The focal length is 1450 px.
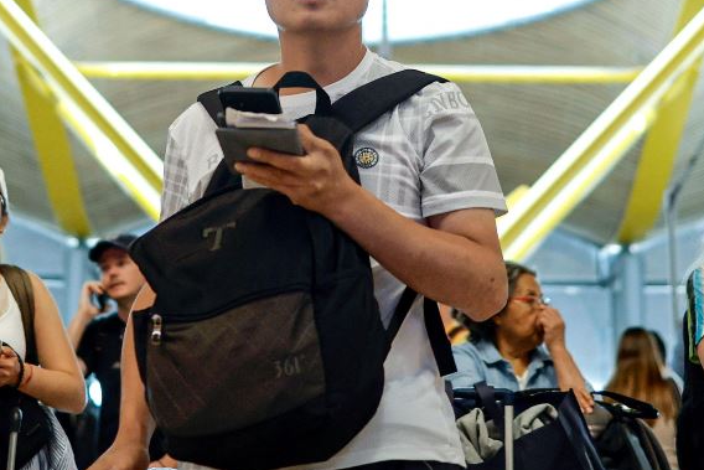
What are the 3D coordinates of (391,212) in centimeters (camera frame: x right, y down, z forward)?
(6, -3, 212)

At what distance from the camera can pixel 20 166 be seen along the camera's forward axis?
29213 mm

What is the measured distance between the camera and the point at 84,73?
2601 centimetres

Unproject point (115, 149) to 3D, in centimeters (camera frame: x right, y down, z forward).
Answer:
(-348, -126, 2146)

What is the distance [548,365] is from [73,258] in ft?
84.3

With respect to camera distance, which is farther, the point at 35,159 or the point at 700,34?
the point at 35,159

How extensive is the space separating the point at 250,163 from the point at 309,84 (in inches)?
13.2

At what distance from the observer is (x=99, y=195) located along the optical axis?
3157cm

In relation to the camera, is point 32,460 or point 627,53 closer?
point 32,460

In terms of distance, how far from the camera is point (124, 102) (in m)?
28.2

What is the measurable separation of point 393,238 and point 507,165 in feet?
97.8

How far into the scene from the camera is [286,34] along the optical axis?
2458mm

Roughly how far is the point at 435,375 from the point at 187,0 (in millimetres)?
25192

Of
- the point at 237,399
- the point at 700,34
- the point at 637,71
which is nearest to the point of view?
the point at 237,399

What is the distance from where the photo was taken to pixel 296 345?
2.05m

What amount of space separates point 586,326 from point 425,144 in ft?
97.2

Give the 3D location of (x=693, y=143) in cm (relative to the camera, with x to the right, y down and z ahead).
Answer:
(658, -176, 2766)

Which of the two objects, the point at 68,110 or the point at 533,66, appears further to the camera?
the point at 533,66

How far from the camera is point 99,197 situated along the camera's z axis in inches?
1246

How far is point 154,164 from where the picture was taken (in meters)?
21.0

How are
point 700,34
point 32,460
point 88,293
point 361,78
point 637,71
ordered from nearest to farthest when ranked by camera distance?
point 361,78 < point 32,460 < point 88,293 < point 700,34 < point 637,71

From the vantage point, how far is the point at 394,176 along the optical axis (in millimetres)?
2288

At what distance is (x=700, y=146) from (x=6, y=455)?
2460 cm
